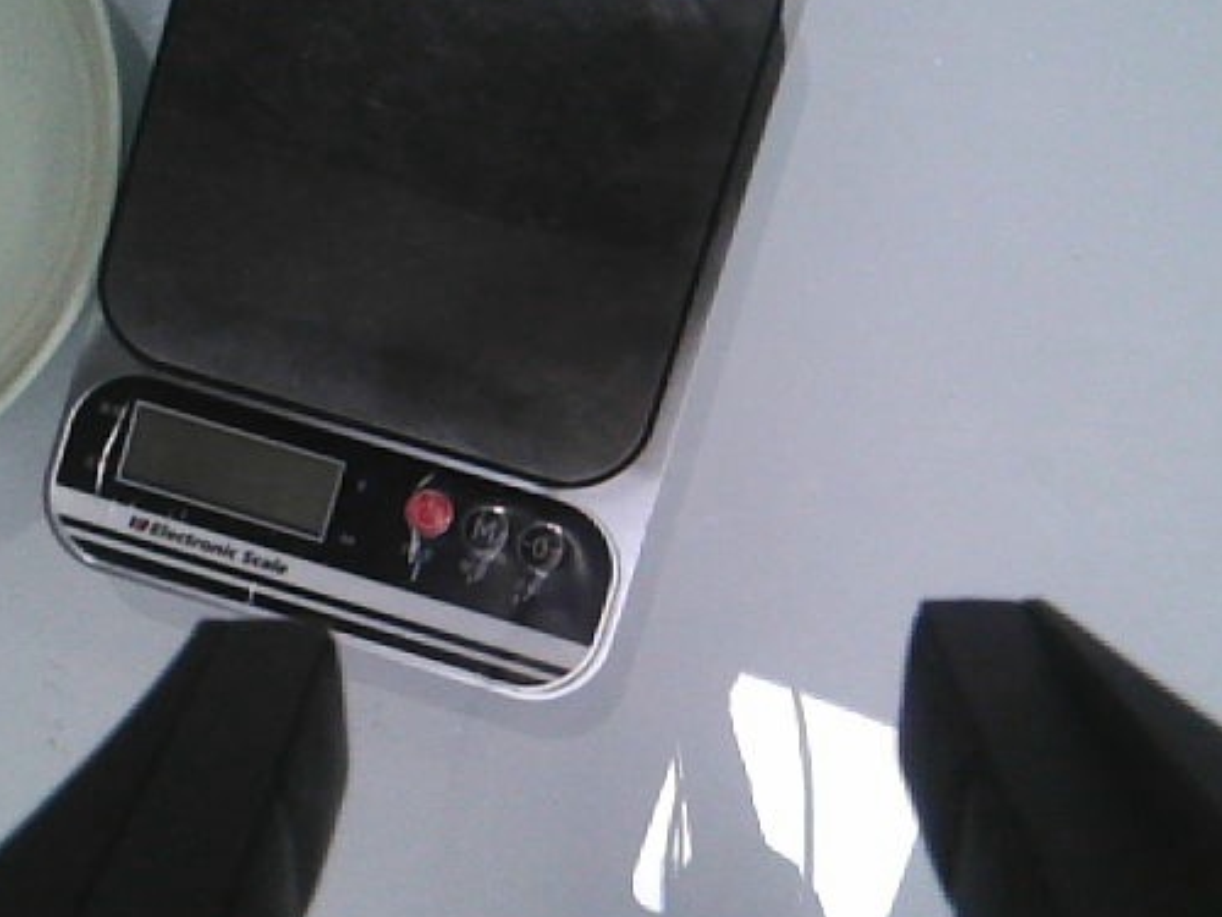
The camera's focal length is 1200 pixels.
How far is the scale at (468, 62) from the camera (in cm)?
28.0
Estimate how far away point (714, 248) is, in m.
0.281
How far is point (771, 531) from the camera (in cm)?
31.8
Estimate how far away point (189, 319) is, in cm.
28.4
